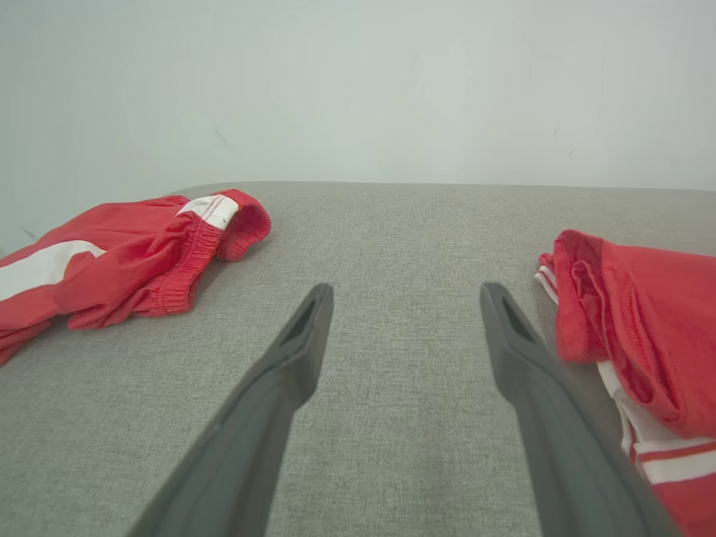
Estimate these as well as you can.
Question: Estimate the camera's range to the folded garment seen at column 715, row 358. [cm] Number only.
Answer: 16.0

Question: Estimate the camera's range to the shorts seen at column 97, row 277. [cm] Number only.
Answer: 24.6

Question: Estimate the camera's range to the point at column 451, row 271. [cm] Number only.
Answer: 28.1

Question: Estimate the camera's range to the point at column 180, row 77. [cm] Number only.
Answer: 61.1

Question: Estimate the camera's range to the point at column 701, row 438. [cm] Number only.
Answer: 14.5

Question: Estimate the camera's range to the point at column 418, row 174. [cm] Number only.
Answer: 63.1

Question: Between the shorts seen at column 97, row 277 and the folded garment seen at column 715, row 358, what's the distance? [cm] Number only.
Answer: 36.2

